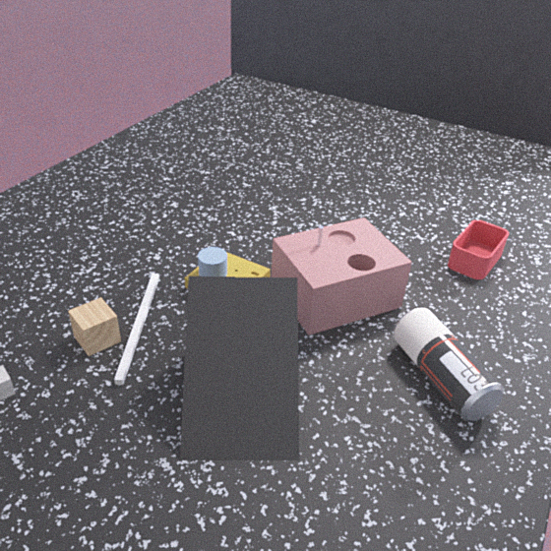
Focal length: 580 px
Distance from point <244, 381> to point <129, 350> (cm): 15.8
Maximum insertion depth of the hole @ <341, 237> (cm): 0.5
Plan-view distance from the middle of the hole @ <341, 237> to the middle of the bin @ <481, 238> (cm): 21.9
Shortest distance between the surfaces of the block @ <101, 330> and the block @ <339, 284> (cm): 21.1
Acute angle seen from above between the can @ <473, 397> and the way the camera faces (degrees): 26
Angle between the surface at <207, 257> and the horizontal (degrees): 1
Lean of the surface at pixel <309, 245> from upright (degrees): 90
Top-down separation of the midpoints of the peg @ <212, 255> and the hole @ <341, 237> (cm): 16.7
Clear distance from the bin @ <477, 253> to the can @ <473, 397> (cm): 15.1
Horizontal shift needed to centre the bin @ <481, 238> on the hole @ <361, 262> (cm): 22.3
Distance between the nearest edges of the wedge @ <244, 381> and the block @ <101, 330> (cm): 8.6
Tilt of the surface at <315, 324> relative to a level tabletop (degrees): 90
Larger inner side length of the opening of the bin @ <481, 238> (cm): 8.7
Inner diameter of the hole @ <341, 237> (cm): 3.5
